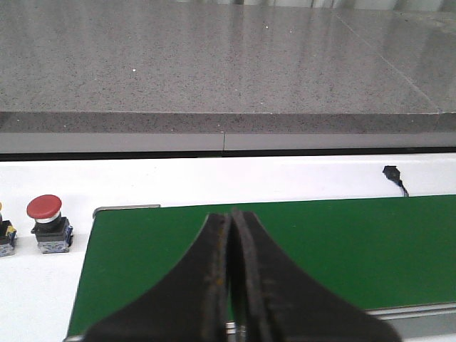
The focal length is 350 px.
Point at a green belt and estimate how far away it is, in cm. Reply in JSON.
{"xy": [299, 241], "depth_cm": 40.6}
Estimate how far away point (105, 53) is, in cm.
71.7
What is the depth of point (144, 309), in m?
0.062
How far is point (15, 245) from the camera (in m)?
0.462
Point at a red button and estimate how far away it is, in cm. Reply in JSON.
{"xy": [45, 208], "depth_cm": 41.7}
